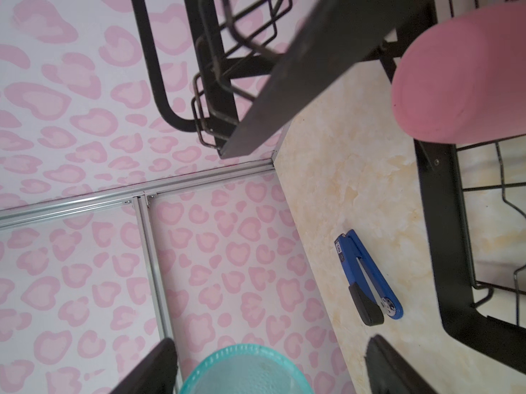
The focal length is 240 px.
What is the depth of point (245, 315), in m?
0.654
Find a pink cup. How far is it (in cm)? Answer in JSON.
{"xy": [502, 70], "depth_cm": 11.6}
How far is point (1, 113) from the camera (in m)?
0.372
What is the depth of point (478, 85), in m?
0.121
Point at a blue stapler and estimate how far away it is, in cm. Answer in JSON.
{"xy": [374, 297], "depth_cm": 38.2}
